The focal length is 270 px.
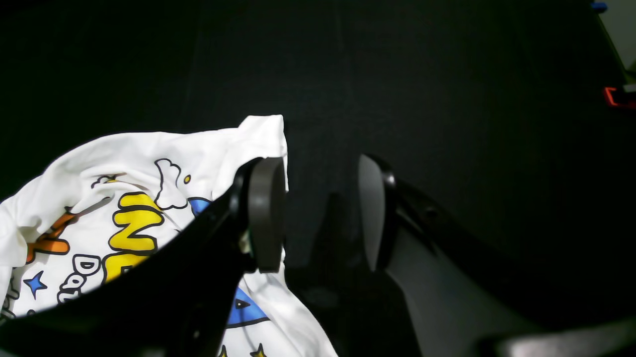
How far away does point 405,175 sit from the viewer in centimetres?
32.9

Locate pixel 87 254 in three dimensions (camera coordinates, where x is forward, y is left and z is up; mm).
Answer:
(276, 237, -78)

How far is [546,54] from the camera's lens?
41.0cm

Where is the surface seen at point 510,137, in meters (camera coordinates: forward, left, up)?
(0.355, -0.251, 0.055)

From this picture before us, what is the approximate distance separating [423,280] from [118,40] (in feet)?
1.627

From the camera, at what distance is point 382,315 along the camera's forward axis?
27.4cm

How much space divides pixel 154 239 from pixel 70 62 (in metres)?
0.292

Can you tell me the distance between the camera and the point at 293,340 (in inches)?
9.64

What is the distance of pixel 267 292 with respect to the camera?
0.257 m

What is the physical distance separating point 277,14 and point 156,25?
0.178 metres

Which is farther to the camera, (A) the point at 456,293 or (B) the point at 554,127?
(B) the point at 554,127

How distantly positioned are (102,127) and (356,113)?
0.318 metres

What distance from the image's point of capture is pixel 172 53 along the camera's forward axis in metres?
0.382

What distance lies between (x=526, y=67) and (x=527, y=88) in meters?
0.041

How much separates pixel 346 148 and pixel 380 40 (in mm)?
193

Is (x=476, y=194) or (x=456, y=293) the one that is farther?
(x=476, y=194)

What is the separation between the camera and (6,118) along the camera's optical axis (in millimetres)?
333

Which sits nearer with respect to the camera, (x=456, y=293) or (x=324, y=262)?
(x=456, y=293)

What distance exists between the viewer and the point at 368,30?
41.5 cm

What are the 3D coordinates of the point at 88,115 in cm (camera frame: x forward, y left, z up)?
(33.9, 28.9, 8.0)

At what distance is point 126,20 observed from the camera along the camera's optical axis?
39.9cm
